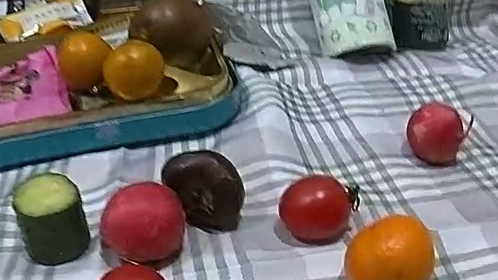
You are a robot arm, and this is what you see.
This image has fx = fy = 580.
How wide is the cucumber stub at <50, 218> from the gripper's point of view in millimeters? Just the number.
33
Say the depth of the dark plum-like fruit at <204, 189>. Use millimeters. Just the number.
286
How far away does the cucumber stub at <50, 218> sit from the point where this was shot in millimeters? Just the number.
262
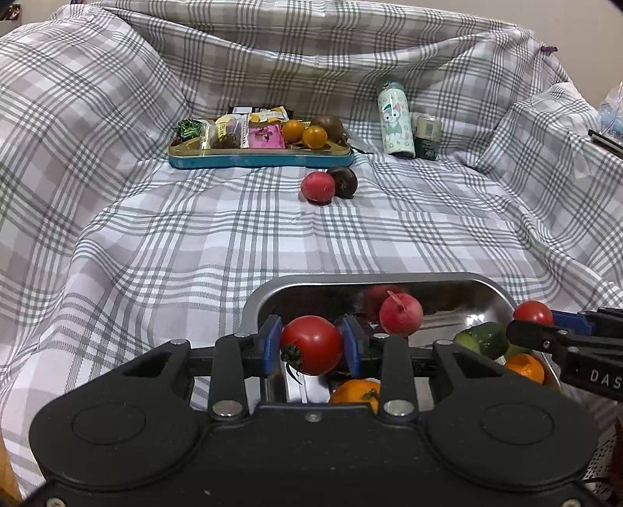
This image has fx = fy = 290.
How wide is the round red tomato at <311, 345> from the gripper's point of view in millimeters? Just the number.
32
Say the depth of the red round fruit at <317, 187>. Use millimeters. Just the number.
334
How far away does the pinkish-red round fruit at <400, 314> sit from the point where this was shot in millimeters? Just the number.
216
